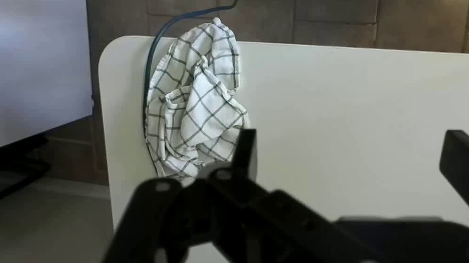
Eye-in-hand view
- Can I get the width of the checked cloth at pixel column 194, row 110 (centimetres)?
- About 17.0 centimetres.
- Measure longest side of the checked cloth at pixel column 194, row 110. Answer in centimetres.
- About 26.5 centimetres.
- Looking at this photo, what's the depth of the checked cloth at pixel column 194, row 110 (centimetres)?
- About 60.3 centimetres.
